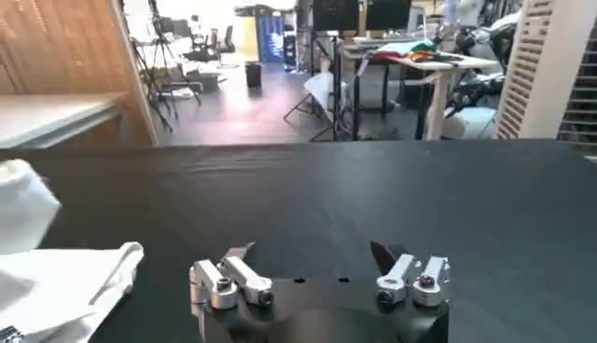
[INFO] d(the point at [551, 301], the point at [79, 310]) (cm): 39
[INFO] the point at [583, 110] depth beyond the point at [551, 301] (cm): 68
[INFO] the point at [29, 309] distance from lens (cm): 25
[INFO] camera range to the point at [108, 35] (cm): 121
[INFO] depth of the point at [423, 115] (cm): 234
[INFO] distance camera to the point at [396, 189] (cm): 42
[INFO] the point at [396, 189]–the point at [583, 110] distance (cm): 93
